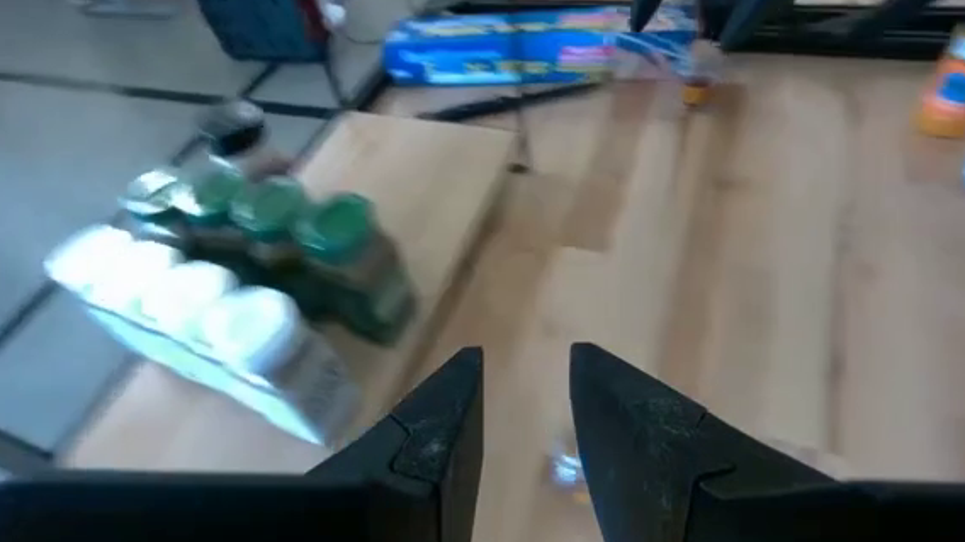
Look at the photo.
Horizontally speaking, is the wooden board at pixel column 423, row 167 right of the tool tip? no
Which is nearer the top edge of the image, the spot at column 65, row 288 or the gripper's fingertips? the spot at column 65, row 288
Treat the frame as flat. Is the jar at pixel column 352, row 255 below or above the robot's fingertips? above
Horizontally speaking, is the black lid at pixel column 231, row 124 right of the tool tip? no
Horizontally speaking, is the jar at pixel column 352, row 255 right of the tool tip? no
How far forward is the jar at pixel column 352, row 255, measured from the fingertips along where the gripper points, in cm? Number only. 20.3
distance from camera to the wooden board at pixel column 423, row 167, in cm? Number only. 50.3
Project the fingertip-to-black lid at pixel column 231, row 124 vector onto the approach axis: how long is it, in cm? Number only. 30.8
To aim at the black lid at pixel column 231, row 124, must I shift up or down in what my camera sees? up
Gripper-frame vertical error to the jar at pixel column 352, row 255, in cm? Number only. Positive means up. -4.2
